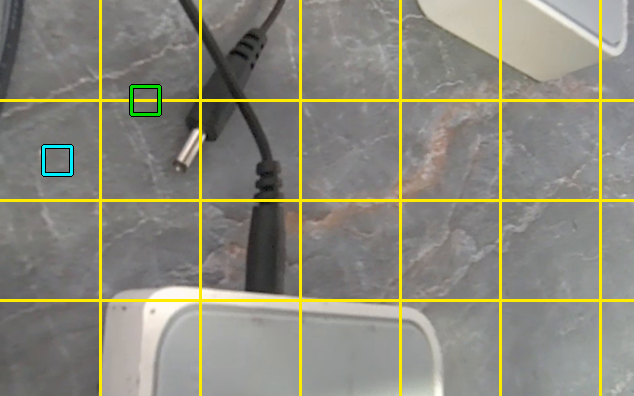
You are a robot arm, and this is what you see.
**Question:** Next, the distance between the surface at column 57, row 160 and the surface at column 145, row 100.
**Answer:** Around 23 mm

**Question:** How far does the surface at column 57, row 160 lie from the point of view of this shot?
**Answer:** Around 97 mm

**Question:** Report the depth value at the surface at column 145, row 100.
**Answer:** Around 111 mm

